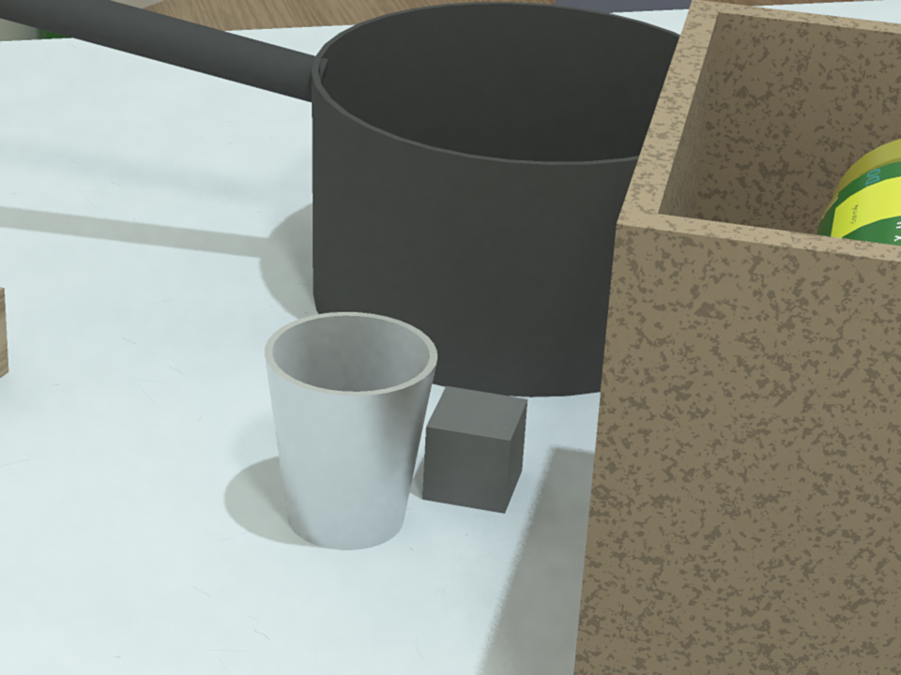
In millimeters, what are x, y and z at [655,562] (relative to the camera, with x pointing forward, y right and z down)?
(684, 64, 70)

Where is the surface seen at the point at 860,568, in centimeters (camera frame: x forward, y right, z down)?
(67.0, 12.5, 7.0)

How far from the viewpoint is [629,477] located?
0.672 m

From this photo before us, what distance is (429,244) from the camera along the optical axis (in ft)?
3.142

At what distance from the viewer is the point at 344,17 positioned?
13.140 feet

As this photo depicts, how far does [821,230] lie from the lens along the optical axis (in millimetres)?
734

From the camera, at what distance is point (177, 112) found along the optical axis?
125.1cm

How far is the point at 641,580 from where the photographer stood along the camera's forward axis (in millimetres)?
688

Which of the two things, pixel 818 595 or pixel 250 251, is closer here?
pixel 818 595

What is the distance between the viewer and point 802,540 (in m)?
0.669

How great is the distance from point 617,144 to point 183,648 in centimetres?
41.7

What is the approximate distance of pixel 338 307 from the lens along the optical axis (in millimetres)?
1016

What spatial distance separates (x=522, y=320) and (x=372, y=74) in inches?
7.16

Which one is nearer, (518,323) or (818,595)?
(818,595)

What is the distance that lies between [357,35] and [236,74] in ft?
0.236

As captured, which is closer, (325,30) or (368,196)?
(368,196)

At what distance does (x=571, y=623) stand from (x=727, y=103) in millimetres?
204
